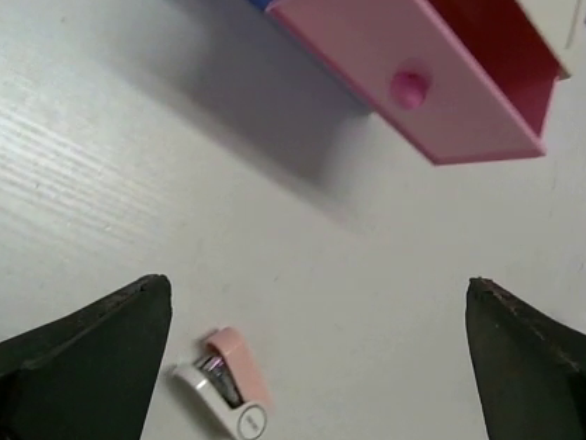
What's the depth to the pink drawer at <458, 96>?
277 mm.
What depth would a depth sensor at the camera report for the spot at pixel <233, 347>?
327 mm.
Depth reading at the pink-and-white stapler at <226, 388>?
323 mm.
